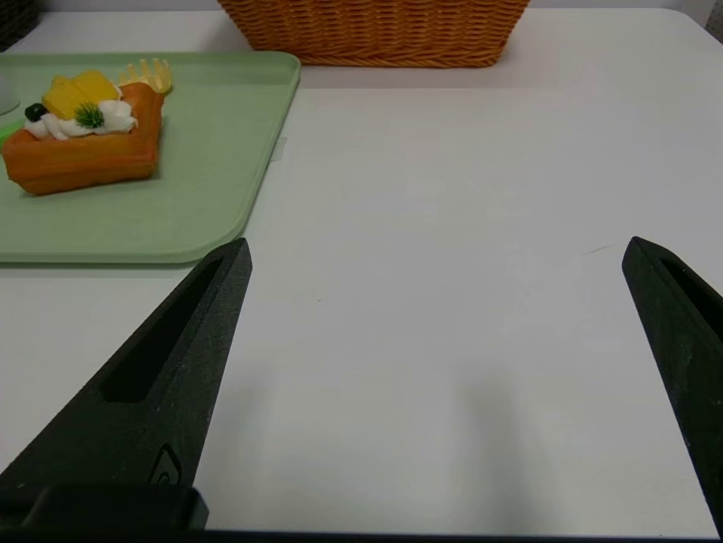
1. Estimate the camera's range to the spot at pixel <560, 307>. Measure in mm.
229
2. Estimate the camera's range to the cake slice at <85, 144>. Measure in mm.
297
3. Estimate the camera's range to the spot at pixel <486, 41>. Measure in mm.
405
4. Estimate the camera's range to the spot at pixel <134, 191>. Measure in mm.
316
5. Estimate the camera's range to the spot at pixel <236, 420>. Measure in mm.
200
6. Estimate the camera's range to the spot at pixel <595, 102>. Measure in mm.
373
